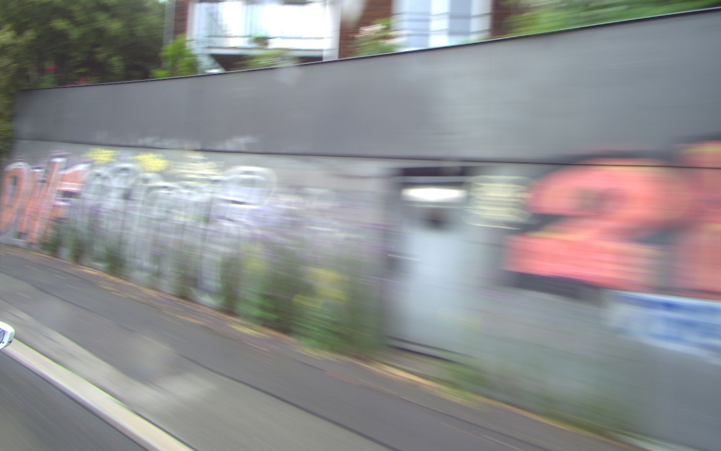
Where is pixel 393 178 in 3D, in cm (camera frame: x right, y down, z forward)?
(37, -64, 436)

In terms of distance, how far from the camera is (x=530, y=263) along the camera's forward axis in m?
3.43

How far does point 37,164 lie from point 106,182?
2897 mm

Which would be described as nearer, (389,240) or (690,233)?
(690,233)

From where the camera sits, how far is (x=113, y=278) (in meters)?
6.72

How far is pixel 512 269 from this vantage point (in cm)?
346

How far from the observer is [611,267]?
10.2 feet

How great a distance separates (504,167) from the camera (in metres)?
3.67

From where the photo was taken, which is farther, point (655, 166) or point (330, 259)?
point (330, 259)

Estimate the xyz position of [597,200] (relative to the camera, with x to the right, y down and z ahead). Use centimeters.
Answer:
(206, -29, 325)

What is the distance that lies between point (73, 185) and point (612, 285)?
9.59 m

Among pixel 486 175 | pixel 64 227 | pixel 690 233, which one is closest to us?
pixel 690 233

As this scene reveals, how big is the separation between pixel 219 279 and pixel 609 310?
15.1ft

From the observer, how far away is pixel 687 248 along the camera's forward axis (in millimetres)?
2872

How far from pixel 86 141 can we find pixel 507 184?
8546 mm

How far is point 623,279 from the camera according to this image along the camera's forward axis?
3.05 meters

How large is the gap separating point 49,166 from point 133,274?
4305mm

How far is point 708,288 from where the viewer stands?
2.78 m

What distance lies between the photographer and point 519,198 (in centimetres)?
354

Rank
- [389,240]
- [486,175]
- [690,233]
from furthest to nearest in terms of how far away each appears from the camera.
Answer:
[389,240], [486,175], [690,233]

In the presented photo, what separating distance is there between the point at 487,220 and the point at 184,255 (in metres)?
4.57

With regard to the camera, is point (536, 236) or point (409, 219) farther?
point (409, 219)

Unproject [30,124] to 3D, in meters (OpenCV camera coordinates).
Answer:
(-8.11, -2.62, 9.06)
